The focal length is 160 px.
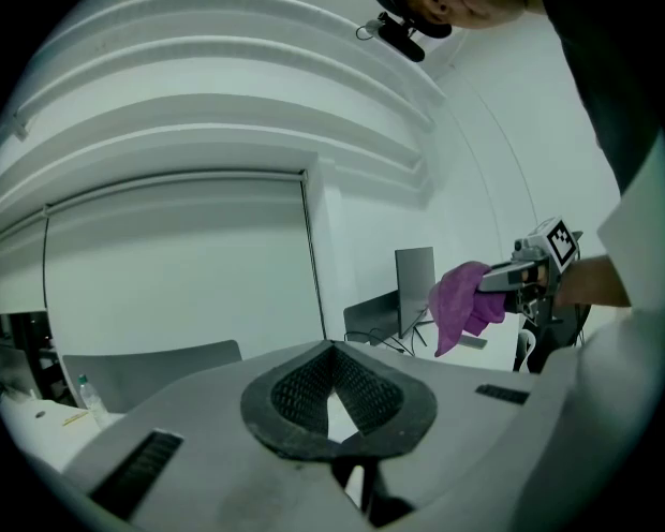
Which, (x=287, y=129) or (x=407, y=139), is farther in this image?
(x=407, y=139)

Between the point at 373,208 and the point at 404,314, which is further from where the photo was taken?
the point at 373,208

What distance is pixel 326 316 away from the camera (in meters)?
0.887

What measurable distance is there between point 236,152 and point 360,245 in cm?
79.3

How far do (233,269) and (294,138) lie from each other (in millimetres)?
731

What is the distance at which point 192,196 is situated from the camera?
619mm

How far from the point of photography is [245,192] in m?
0.756

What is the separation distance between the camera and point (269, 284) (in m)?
0.793

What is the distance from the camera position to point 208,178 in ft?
2.147

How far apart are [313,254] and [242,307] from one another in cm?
46.9

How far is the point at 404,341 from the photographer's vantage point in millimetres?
752

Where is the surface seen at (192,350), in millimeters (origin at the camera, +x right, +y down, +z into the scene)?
(-441, 269, 384)

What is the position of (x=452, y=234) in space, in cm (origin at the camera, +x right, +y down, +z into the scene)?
(99.5, -26.0, 114.8)

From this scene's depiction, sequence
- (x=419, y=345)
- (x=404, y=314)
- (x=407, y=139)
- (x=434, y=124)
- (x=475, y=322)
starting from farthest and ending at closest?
(x=407, y=139) → (x=434, y=124) → (x=419, y=345) → (x=404, y=314) → (x=475, y=322)

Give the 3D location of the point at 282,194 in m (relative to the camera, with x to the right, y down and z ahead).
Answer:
(-0.287, -0.410, 0.860)

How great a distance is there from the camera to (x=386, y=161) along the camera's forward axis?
1.081m

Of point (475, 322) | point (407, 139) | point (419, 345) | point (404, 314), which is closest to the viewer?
point (475, 322)

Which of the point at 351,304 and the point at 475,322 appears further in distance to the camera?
the point at 351,304

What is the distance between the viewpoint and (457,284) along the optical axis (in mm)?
207

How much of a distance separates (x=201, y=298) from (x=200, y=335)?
0.574 feet

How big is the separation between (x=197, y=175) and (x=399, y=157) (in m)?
1.447

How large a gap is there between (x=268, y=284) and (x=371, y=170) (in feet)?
3.190

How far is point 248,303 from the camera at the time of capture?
2.404 feet
